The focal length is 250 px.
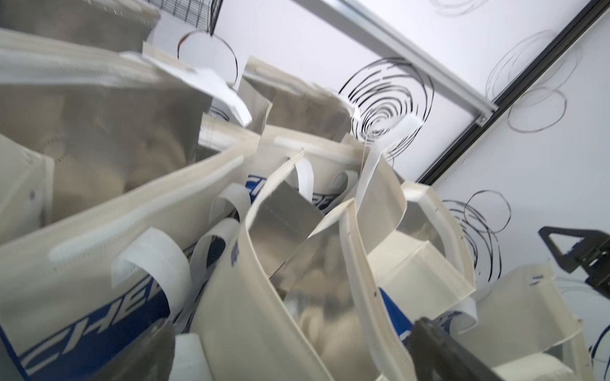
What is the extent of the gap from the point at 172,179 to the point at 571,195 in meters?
0.858

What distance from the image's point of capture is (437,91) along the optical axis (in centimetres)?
69.9

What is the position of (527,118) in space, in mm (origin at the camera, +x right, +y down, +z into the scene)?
(616, -187, 722)

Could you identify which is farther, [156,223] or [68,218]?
[156,223]

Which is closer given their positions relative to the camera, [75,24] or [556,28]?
[75,24]

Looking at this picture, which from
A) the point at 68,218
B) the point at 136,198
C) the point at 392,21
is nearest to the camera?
the point at 68,218

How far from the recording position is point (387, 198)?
0.262 meters

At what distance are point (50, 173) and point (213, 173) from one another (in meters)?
0.089

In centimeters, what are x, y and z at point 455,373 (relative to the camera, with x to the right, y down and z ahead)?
(4.2, 4.8, 7.2)

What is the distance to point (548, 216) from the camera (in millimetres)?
651

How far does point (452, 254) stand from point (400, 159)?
559mm

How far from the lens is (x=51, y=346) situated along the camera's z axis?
131 millimetres

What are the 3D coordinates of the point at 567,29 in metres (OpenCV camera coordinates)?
(0.659, -0.381, 0.659)

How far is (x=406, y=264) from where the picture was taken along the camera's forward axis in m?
0.289

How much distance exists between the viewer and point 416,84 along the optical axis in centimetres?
66.6

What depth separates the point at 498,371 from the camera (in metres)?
0.260

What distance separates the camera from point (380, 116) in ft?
2.314

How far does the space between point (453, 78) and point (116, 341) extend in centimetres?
76.7

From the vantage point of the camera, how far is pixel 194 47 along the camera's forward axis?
1.547 ft

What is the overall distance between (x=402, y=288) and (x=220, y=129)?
0.864ft

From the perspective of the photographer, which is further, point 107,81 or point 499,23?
point 499,23

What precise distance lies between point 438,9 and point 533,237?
57.7 centimetres

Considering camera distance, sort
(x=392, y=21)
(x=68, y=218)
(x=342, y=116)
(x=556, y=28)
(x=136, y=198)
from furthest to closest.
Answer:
1. (x=556, y=28)
2. (x=392, y=21)
3. (x=342, y=116)
4. (x=136, y=198)
5. (x=68, y=218)
